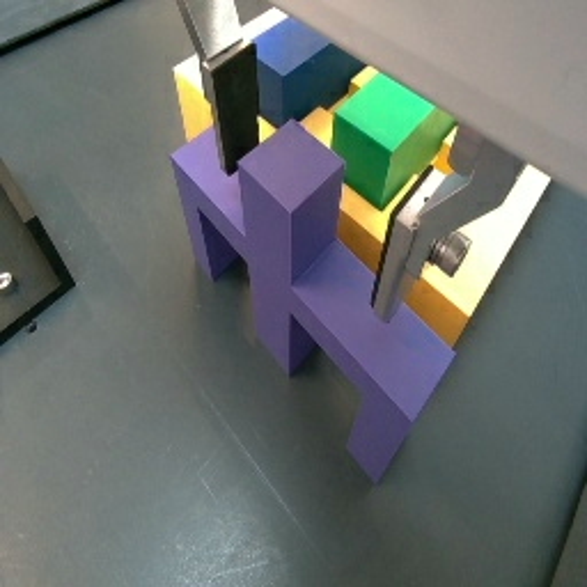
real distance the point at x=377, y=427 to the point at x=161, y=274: 16 cm.
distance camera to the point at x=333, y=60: 23 cm.
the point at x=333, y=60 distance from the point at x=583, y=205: 21 cm.
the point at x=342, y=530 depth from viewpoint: 17 cm.
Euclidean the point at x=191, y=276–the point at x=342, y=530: 15 cm.
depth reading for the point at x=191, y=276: 24 cm.
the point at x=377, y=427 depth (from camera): 15 cm.
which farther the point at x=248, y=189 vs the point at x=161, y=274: The point at x=161, y=274.
